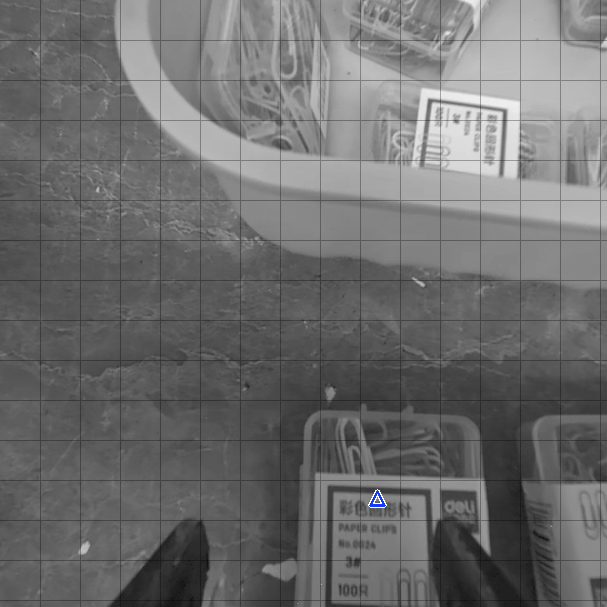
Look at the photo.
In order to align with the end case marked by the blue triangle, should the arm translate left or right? Right.
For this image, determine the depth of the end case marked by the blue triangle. Approx. 11 centimeters.
